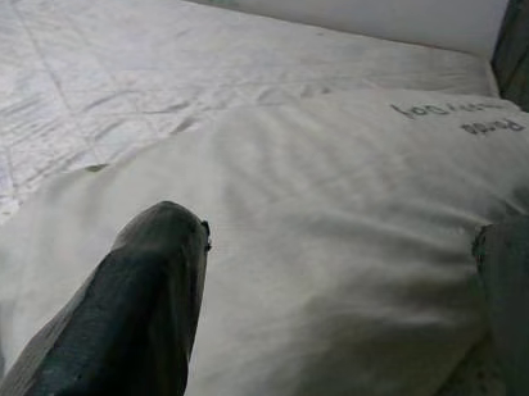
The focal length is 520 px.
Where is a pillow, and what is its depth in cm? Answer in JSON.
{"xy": [344, 201], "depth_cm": 34.8}
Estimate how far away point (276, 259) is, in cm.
29.6
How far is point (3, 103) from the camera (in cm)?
78.2
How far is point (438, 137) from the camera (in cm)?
44.6
